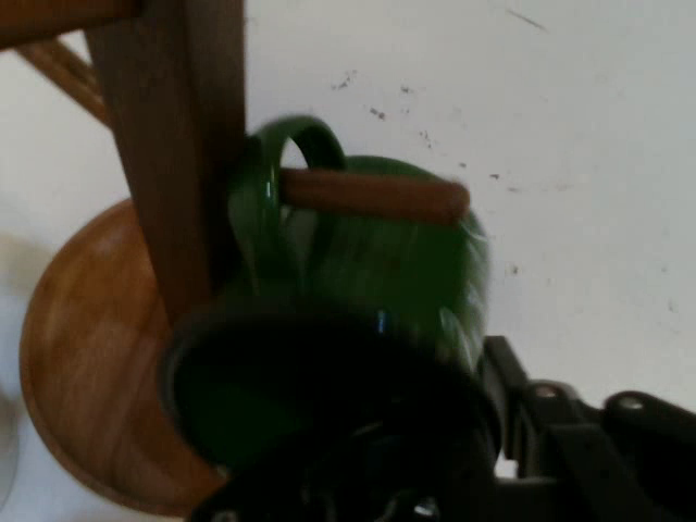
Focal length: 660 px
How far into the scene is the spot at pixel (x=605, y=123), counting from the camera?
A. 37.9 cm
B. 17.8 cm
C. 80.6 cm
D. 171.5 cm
A
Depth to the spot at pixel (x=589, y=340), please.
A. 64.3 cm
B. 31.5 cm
B
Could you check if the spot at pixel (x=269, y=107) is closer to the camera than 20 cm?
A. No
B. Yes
A
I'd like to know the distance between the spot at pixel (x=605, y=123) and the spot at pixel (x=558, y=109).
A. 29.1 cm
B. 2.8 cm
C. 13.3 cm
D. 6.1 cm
B
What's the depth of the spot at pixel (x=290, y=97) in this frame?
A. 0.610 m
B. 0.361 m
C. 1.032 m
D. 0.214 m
B
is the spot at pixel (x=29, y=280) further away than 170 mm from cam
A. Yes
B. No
A
